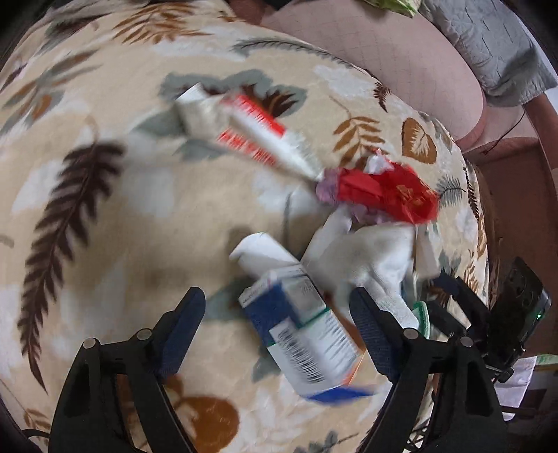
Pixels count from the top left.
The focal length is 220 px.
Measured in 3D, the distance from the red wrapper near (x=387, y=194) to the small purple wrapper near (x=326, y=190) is 5.1 cm.
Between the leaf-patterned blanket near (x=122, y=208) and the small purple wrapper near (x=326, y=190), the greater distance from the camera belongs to the small purple wrapper.
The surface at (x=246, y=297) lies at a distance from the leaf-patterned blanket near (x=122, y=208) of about 10.9 cm.
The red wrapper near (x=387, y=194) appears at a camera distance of 15.2 cm.
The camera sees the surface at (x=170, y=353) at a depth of 6.6 cm.
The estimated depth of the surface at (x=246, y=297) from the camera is 13.8 cm.
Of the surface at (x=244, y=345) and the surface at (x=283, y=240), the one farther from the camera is the surface at (x=283, y=240).
